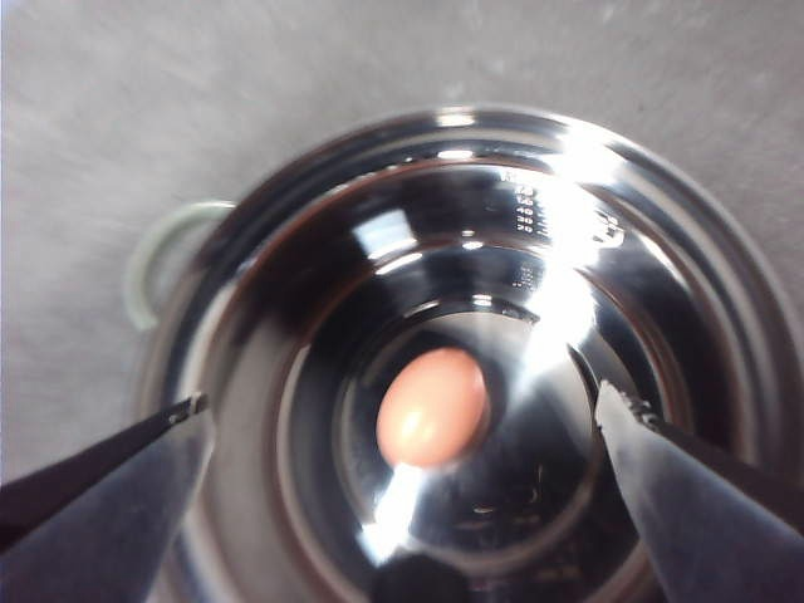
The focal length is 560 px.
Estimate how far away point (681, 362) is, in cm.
22.5
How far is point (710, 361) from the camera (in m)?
0.207
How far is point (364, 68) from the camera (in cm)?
43.9
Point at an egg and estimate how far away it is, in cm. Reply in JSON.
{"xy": [434, 407], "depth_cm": 24.5}
